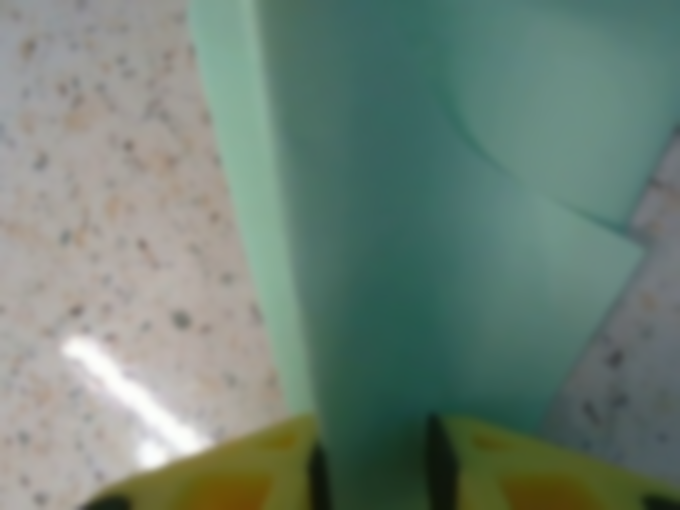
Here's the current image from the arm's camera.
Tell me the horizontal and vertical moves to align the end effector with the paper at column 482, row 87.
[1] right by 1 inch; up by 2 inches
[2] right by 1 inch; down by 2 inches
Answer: [1] right by 1 inch; up by 2 inches
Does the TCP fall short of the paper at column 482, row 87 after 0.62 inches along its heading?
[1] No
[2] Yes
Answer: [2] Yes
